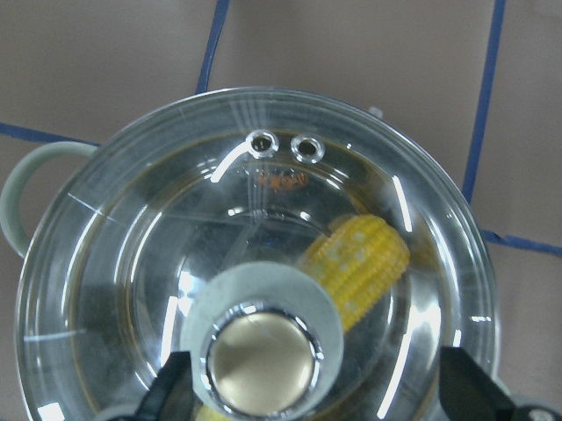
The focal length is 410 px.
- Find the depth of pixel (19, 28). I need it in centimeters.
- 34.5 cm
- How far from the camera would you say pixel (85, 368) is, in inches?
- 8.8 in
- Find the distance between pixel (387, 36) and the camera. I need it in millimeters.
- 358 mm
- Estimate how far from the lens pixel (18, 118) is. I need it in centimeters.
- 34.1 cm
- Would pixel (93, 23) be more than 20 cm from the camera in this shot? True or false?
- true
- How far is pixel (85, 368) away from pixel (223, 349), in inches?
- 4.7 in
